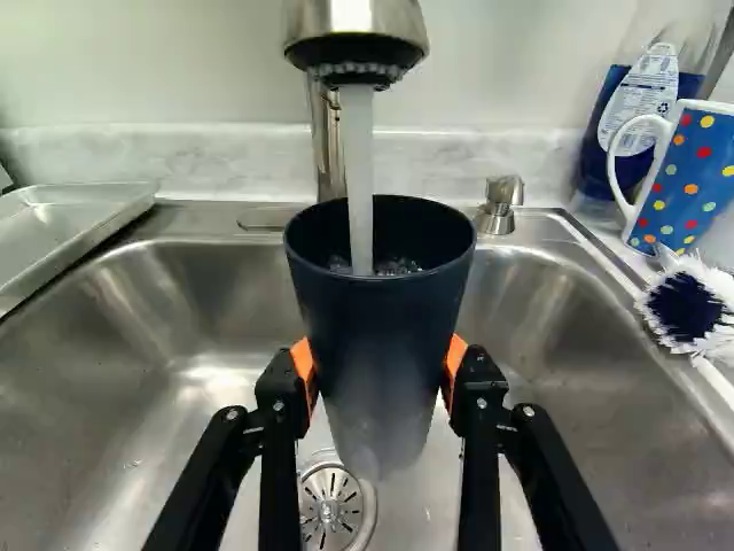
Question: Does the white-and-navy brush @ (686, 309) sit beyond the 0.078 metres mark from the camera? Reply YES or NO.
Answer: YES

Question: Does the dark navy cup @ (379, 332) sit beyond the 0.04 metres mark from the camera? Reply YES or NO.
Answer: YES

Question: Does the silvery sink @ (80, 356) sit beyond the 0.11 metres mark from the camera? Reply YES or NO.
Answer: YES

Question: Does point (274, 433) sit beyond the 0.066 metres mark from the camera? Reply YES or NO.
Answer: YES

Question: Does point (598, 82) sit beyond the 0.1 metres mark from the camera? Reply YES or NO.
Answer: YES

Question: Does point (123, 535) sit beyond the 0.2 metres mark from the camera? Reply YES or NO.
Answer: YES

